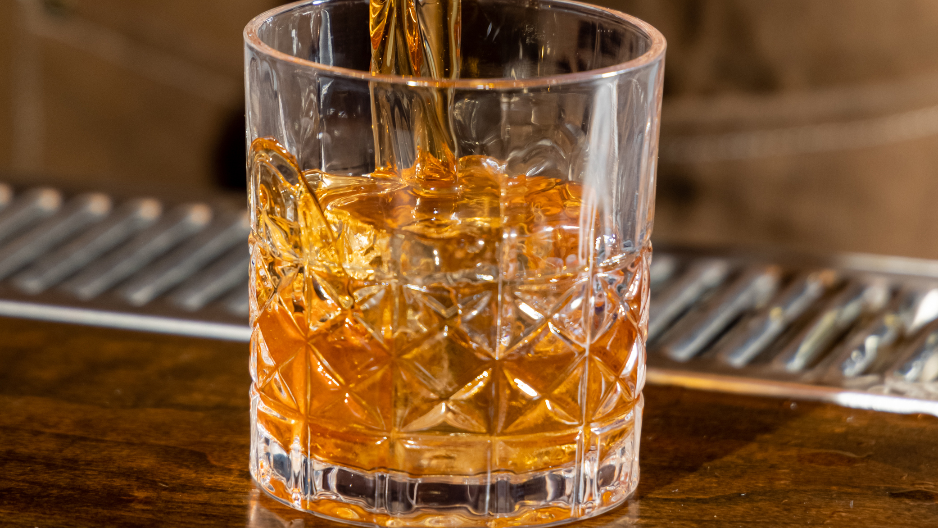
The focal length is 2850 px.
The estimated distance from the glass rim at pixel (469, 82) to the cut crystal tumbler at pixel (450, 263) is 3.9 cm.
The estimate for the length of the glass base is 7.5 cm.
